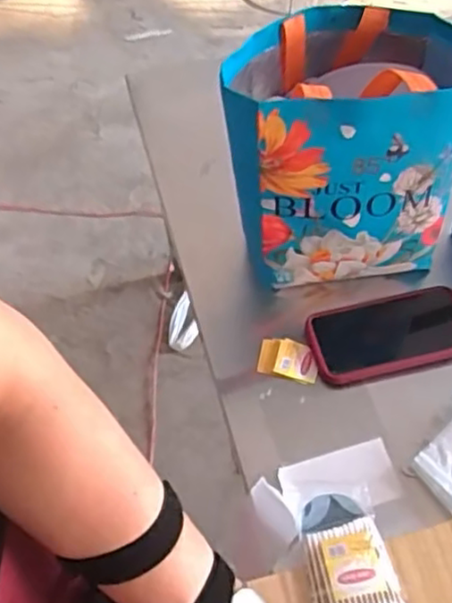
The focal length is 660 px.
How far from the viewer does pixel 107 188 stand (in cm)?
156.7

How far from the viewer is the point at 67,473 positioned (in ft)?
1.213

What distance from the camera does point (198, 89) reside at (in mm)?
979

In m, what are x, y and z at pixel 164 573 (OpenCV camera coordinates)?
(-0.034, 0.155, 0.387)

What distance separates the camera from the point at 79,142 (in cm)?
164.9

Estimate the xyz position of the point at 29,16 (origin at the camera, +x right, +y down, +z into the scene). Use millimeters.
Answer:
(-589, -862, 1956)

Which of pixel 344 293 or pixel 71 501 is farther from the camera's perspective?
pixel 344 293

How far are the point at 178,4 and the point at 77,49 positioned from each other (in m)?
0.387

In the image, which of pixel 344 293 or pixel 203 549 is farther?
pixel 344 293

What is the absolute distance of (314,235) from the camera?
2.214 ft

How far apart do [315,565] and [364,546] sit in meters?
0.041

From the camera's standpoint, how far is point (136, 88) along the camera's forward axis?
995mm

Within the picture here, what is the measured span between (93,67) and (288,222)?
4.232 ft

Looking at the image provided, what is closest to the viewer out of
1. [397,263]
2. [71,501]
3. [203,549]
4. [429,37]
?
[71,501]

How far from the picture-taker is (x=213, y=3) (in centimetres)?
196.7

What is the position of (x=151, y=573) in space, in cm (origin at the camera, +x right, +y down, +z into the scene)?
(-4.2, 15.4, 38.6)

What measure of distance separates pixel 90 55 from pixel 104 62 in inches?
2.45

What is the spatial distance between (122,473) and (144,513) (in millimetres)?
26

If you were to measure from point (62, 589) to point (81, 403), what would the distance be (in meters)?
0.138

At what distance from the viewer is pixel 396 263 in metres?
0.720

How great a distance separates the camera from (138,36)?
1.874 meters

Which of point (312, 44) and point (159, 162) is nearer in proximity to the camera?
point (312, 44)

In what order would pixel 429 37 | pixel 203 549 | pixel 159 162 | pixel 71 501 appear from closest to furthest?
pixel 71 501 < pixel 203 549 < pixel 429 37 < pixel 159 162
